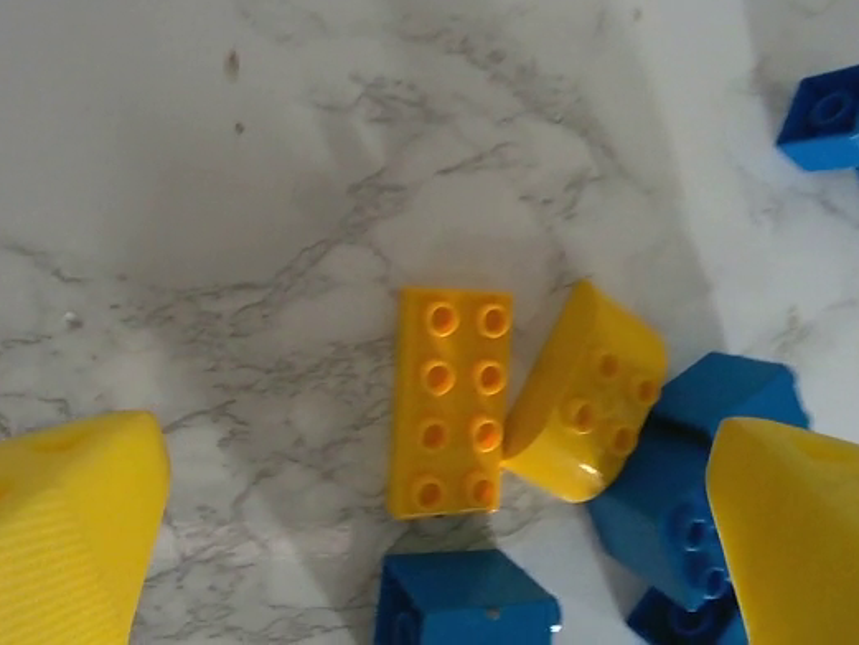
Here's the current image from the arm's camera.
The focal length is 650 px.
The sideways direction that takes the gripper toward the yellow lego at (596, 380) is right.
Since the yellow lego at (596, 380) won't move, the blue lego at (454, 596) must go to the right in the image to meet it.
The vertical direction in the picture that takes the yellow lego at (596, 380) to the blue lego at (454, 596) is down.
